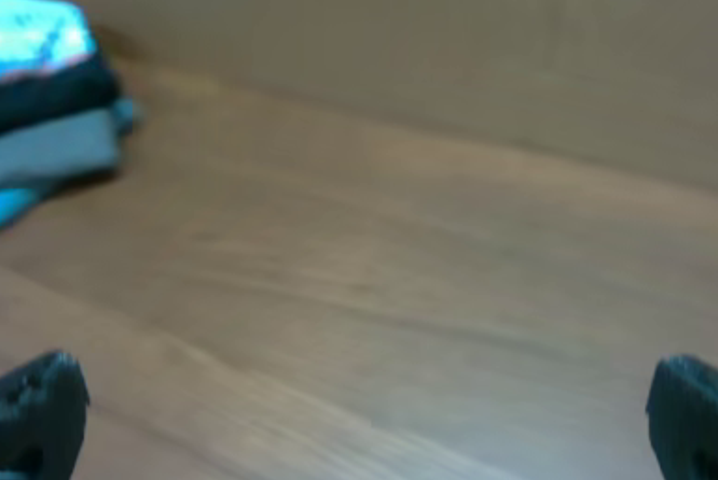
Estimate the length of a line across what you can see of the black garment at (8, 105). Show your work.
Actual span ≈ 5.1 cm
Endpoints: (3, 85), (14, 130)
Span in the image = √((14 − 3)² + (130 − 85)²) = 46 px
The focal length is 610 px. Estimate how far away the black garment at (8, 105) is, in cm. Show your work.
Distance = focal length × actual span / span in the image = 610 × 5.1 / 46 = 67.6 cm
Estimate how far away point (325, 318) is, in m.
0.560
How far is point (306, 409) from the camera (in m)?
0.496
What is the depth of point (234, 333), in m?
0.553
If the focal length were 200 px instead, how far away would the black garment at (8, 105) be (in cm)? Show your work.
Distance = focal length × actual span / span in the image = 200 × 5.1 / 46 = 22.2 cm
